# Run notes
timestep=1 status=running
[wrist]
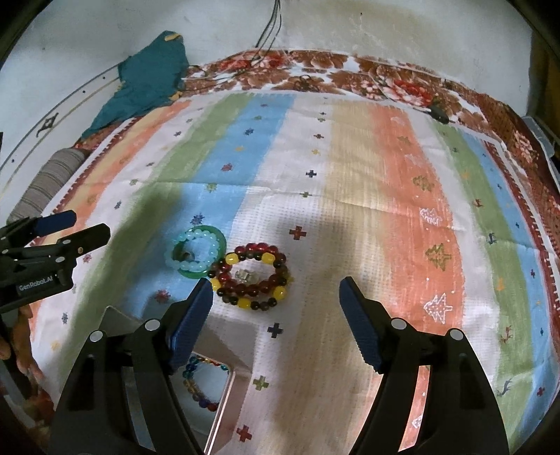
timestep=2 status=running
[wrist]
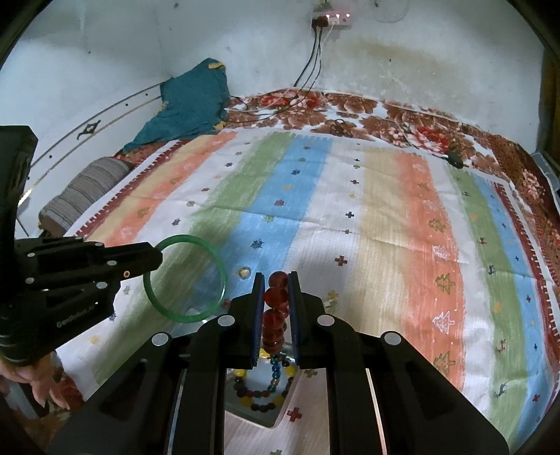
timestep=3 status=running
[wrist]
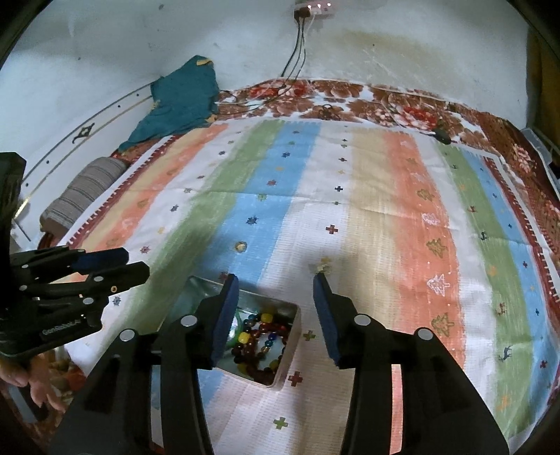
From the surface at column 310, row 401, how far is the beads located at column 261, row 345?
roughly 94 mm
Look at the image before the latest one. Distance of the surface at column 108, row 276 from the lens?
roughly 97 mm
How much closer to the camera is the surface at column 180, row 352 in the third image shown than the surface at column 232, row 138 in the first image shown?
343 mm
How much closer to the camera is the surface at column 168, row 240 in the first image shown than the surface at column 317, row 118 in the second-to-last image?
470 mm
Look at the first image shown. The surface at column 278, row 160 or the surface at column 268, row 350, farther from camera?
the surface at column 278, row 160
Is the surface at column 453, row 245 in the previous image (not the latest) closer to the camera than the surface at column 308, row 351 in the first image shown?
no
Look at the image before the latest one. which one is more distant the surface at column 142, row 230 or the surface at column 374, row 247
the surface at column 142, row 230
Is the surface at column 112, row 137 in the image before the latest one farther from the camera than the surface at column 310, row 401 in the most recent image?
yes
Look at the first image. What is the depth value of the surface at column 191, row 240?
roughly 267 mm
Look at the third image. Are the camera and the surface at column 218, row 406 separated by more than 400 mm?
no
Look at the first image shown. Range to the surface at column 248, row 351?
roughly 187 mm
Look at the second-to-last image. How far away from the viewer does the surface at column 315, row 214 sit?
roughly 404 mm
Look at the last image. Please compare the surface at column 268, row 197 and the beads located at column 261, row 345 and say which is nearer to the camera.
the beads located at column 261, row 345
